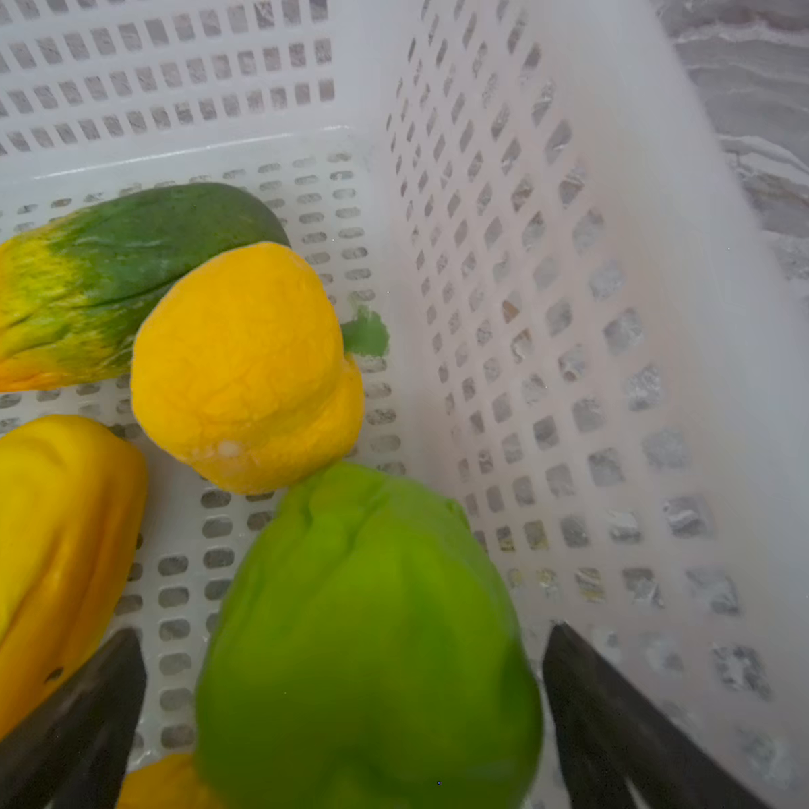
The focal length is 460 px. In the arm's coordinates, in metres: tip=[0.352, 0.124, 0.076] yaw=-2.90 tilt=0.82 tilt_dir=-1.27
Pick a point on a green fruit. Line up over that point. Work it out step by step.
Green fruit: at (368, 594)
Where the gripper would land: (334, 653)
Gap right in the picture: about 0.008 m
Gap up in the picture: about 0.010 m
Picture right, in the arm's axes = (cos(yaw), sin(yaw)) = (cos(-2.90), sin(-2.90)) = (-0.971, -0.239)
Picture up, in the arm's axes = (-sin(yaw), cos(yaw)) = (0.239, -0.971)
Move = gap right * picture right + gap up * picture up = 0.008 * (-0.971, -0.239) + 0.010 * (0.239, -0.971) = (-0.005, -0.012) m
Goal = tip + move = (0.352, 0.124) + (-0.005, -0.012) = (0.347, 0.112) m
Length of the move = sqrt((-0.005)^2 + (-0.012)^2) = 0.013 m
Lined up before the move (within 0.02 m)? 0.013 < 0.02, so yes
